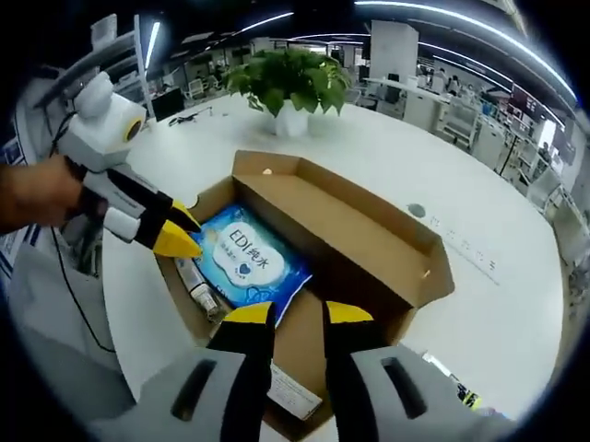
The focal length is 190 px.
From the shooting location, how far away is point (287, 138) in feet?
1.875

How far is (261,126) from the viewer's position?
2.205 feet

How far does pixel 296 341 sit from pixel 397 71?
542.4 centimetres

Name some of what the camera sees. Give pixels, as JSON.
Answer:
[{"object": "colourful packet", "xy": [466, 398]}]

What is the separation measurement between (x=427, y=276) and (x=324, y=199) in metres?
0.198

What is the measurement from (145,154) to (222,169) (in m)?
0.548

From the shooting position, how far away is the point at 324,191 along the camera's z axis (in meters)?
0.355

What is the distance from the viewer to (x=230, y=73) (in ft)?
1.414

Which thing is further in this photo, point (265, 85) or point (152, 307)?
point (265, 85)

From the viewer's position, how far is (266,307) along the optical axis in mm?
101

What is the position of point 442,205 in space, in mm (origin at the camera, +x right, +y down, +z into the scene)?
(328, -27, 343)

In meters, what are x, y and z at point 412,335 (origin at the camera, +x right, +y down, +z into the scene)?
(0.151, 0.153, 0.184)

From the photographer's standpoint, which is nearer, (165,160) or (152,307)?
(152,307)

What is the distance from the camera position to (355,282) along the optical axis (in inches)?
7.15

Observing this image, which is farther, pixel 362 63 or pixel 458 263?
pixel 362 63

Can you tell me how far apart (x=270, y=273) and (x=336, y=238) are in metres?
0.094

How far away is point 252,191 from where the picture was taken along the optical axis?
256 millimetres

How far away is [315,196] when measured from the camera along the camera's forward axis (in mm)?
312
